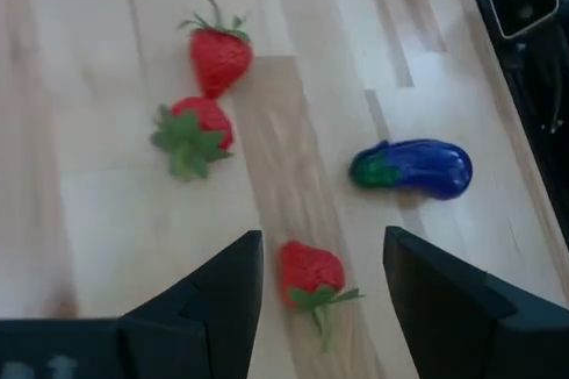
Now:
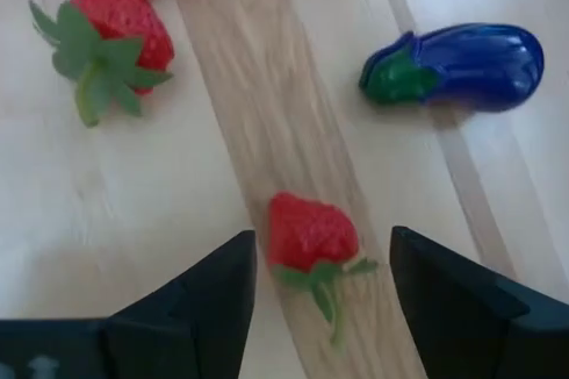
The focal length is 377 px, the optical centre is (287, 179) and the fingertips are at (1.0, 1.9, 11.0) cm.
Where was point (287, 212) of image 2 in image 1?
[295, 253]
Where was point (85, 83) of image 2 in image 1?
[183, 155]
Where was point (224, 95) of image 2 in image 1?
[258, 169]
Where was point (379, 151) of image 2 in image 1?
[360, 219]
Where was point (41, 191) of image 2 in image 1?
[132, 222]
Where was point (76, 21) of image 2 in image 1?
[185, 118]
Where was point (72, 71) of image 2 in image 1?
[172, 146]
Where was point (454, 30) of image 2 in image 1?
[416, 143]
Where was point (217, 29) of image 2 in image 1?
[257, 124]
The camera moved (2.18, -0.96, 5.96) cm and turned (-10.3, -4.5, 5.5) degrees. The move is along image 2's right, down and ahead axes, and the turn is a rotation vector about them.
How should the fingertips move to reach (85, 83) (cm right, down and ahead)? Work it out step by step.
In image 1: (183, 155)
Lens distortion: small
Without the rotation = (183, 155) rotated by (10.3, 4.5, -5.5) degrees = (207, 95)
Shift in x = 207 - 85 = 122 px
Pixels from centre = 207 - 287 = -80 px
Depth = (focal length * move right - pixels from centre * move ahead) / shift = (377 * 2.18 - (-80) * 5.96) / 122 = (821.86 - (-476.8)) / 122 = 1298.66 / 122 = 10.6 cm
Right of the camera = (x - centre x) * depth / focal length = (85 - 287) * 10.6 / 377 = -5.7 cm
Down from the camera = (y - centre y) * depth / focal length = (83 - 179) * 10.6 / 377 = -2.7 cm
From the fingertips = (right, down, depth) - fingertips = (-5.7, -2.7, 10.6) - (1.0, 1.9, 11.0) = (-6.7, -4.6, -0.4) cm
If I closed now, would that point be between the fingertips? no
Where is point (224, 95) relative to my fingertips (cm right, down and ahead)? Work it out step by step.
In image 1: (258, 169)
Lens distortion: small
Without the rotation = (258, 169) rotated by (10.3, 4.5, -5.5) degrees = (283, 102)
Shift in x = 283 - 224 = 59 px
Pixels from centre = 283 - 287 = -4 px
Depth = (focal length * move right - pixels from centre * move ahead) / shift = (377 * 2.18 - (-4) * 5.96) / 59 = (821.86 - (-23.84)) / 59 = 845.7 / 59 = 14.3 cm
Right of the camera = (x - centre x) * depth / focal length = (224 - 287) * 14.3 / 377 = -2.4 cm
Down from the camera = (y - centre y) * depth / focal length = (95 - 179) * 14.3 / 377 = -3.2 cm
From the fingertips = (right, down, depth) - fingertips = (-2.4, -3.2, 14.3) - (1.0, 1.9, 11.0) = (-3.4, -5.1, 3.3) cm
If I closed now, would that point be between the fingertips? no
